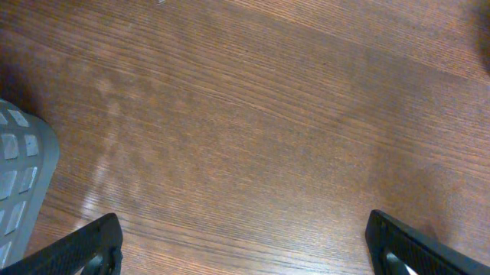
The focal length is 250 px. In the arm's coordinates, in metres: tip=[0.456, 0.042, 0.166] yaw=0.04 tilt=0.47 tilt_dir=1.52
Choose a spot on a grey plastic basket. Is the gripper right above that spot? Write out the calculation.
Grey plastic basket: pixel (29, 148)
Going straight down, the gripper lands at: (236, 171)
Error right in the picture ≈ -0.171 m
Error up in the picture ≈ 0.025 m
Picture right, in the arm's axes = (cos(yaw), sin(yaw)) = (cos(0.04), sin(0.04)) = (0.999, 0.040)
Picture up, in the arm's axes = (-sin(yaw), cos(yaw)) = (-0.040, 0.999)
Move = error right × picture right + error up × picture up = -0.171 × (0.999, 0.040) + 0.025 × (-0.040, 0.999) = (-0.172, 0.018) m
Goal = tip + move = (0.456, 0.042) + (-0.172, 0.018) = (0.284, 0.060) m
Distance to move = √((-0.172)² + 0.018²) = 0.173 m
Lined up (within 0.02 m)? 0.173 ≥ 0.02, so no
